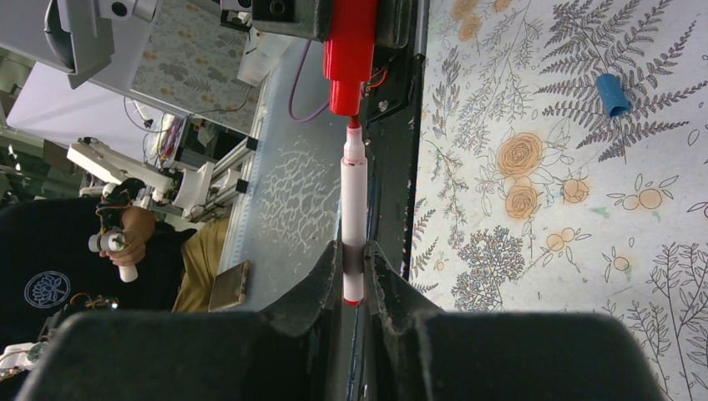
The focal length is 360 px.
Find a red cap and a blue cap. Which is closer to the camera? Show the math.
Red cap: pixel (351, 58), depth: about 9.6 cm
Blue cap: pixel (614, 93), depth: about 24.2 cm
Comparison: 9.6 < 24.2
Answer: red cap
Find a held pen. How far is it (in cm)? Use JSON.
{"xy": [354, 192], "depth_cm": 12.9}
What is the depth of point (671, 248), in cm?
20.3
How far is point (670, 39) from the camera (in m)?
0.233
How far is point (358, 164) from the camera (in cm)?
12.4
